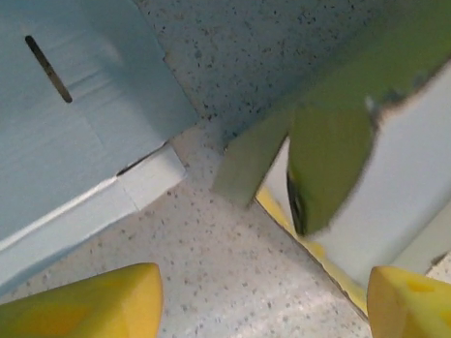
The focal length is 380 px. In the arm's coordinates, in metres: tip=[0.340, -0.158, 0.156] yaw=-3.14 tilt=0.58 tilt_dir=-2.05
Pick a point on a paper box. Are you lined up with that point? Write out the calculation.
Paper box: at (69, 105)
Going straight down, the gripper lands at: (197, 210)
Offset right in the image: about -0.070 m
Offset up in the image: about 0.060 m
Image right, in the arm's axes = (cos(yaw), sin(yaw)) = (cos(-3.14), sin(-3.14)) = (-1.000, -0.002)
Image up, in the arm's axes = (-sin(yaw), cos(yaw)) = (0.002, -1.000)
Move = offset right * image right + offset up * image up = -0.070 * (-1.000, -0.002) + 0.060 * (0.002, -1.000) = (0.070, -0.060) m
Goal = tip + move = (0.340, -0.158) + (0.070, -0.060) = (0.410, -0.218) m
Distance to move = sqrt(0.070^2 + (-0.060)^2) = 0.092 m
Lined up (within 0.02 m)? 0.092 >= 0.02, so no
